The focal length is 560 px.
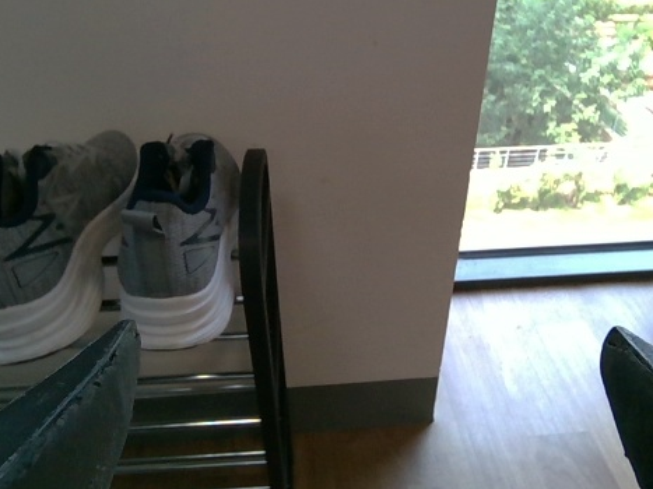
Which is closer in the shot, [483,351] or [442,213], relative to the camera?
[442,213]

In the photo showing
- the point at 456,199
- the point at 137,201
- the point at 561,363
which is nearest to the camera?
the point at 137,201

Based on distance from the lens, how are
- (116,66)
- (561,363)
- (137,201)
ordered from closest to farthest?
(137,201), (116,66), (561,363)

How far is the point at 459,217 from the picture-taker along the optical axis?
669 mm

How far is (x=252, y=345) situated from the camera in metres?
0.50

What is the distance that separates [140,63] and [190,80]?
4.9cm

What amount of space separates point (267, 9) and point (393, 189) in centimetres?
24.1

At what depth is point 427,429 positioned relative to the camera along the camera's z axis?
91.7 centimetres

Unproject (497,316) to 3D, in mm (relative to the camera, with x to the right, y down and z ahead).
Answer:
(337, 142, 1109)

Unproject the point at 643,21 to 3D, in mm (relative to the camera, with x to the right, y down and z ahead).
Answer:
(542, -381, 925)

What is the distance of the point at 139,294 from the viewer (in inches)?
14.25

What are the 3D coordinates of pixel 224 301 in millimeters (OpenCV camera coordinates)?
(-77, 43, 424)

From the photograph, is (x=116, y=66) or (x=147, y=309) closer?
(x=147, y=309)

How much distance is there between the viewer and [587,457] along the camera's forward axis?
0.88 meters

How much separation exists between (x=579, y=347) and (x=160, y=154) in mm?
912

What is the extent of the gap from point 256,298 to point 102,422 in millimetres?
386

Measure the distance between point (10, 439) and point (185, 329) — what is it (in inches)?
12.50

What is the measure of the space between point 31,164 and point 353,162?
329 mm

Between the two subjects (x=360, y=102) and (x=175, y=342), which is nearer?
(x=175, y=342)

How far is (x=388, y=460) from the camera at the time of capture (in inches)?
34.39

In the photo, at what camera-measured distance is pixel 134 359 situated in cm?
9.8

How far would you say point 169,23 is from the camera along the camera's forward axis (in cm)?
50.0

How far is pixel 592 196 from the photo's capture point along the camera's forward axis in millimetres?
1153
